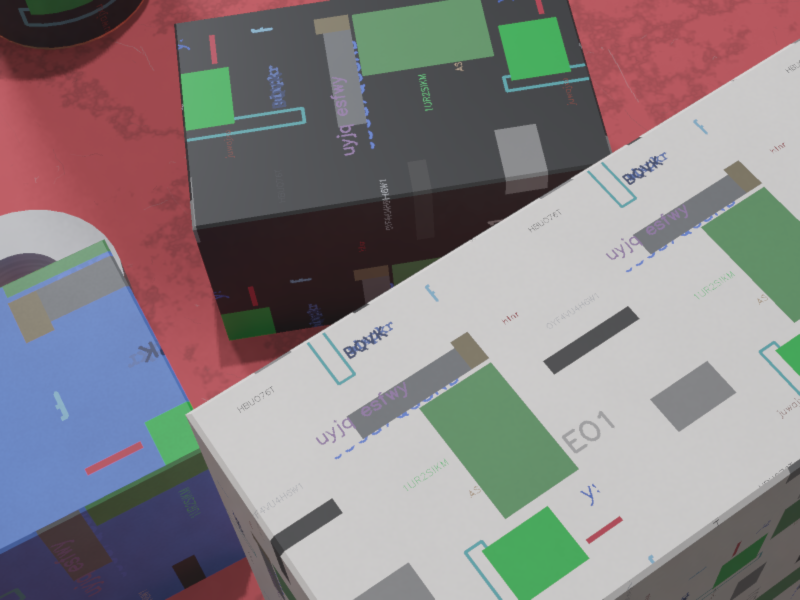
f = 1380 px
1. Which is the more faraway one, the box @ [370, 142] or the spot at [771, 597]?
box @ [370, 142]
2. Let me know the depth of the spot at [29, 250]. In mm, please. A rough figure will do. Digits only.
437
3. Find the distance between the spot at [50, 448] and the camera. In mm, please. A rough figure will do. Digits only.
339
